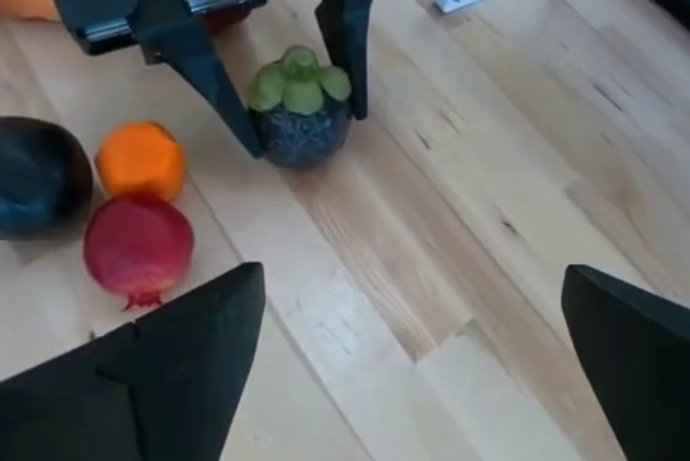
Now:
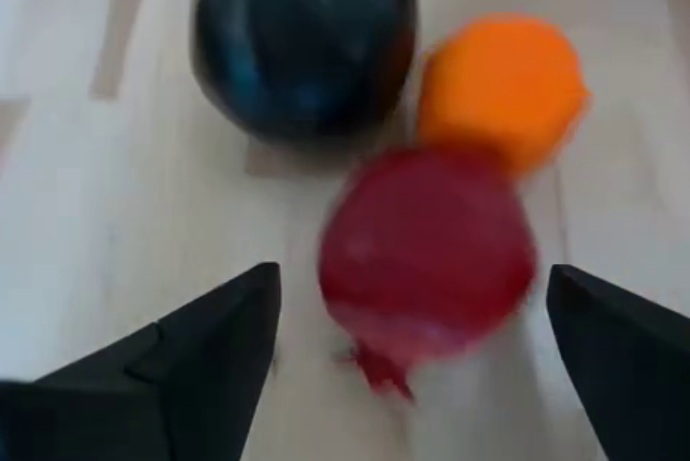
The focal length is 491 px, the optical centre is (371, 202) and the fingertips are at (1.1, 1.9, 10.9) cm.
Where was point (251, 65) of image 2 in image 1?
[2, 202]
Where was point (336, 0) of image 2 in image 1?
[33, 158]
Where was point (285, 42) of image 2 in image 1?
[16, 185]
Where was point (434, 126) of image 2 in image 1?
[115, 188]
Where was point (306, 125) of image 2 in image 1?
[49, 219]
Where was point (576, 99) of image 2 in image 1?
[175, 150]
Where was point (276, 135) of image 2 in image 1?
[32, 233]
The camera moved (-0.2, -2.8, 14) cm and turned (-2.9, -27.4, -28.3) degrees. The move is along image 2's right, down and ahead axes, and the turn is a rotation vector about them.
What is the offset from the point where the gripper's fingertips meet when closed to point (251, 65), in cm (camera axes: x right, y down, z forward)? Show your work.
Same point in image 1: (2, 202)
Lens distortion: too large to triangulate
Estimated depth: about 10.4 cm
Right of the camera = (x - centre x) * depth / focal length = (251 - 371) * 10.4 / 491 = -2.5 cm
Down from the camera = (y - centre y) * depth / focal length = (65 - 202) * 10.4 / 491 = -2.9 cm
From the fingertips = (right, down, depth) - fingertips = (-2.5, -2.9, 10.4) - (1.1, 1.9, 10.9) = (-3.6, -4.8, -0.5) cm
Would the fingertips close on that exact spot? no
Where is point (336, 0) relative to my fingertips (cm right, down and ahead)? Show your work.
Same point in image 1: (33, 158)
Lens distortion: small
With the camera's turn undone = (33, 158) rotated by (2.9, 27.4, 28.3) degrees = (355, 62)
Shift in y = 62 - 0 = 62 px
Pixels from centre = 62 - 202 = -140 px
Depth = (focal length * move down - pixels from centre * move ahead) / shift = (491 * (-2.8) - (-140) * 14) / 62 = (-1374.8 - (-1960)) / 62 = 585.2 / 62 = 9.4 cm
Right of the camera = (x - centre x) * depth / focal length = (336 - 371) * 9.4 / 491 = -0.7 cm
Down from the camera = (y - centre y) * depth / focal length = (0 - 202) * 9.4 / 491 = -3.9 cm
From the fingertips = (right, down, depth) - fingertips = (-0.7, -3.9, 9.4) - (1.1, 1.9, 10.9) = (-1.8, -5.8, -1.5) cm
Would the fingertips close on that exact spot? no
